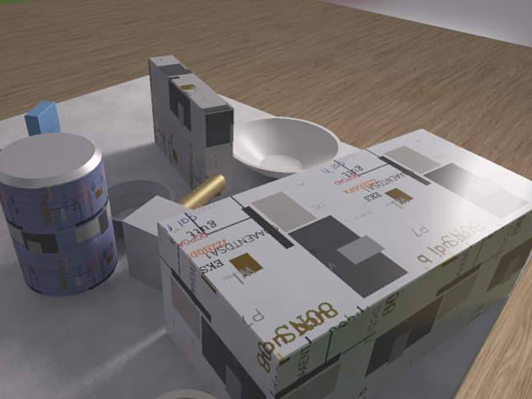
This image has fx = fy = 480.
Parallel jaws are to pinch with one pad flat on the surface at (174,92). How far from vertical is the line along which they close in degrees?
~90 degrees

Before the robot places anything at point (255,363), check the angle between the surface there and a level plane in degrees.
~90 degrees

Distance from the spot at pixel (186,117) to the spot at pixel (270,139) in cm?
~14.3 cm

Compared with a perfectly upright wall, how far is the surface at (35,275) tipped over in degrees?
~0 degrees

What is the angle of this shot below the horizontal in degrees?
~34 degrees

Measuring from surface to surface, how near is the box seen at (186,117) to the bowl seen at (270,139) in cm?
~1.7 cm

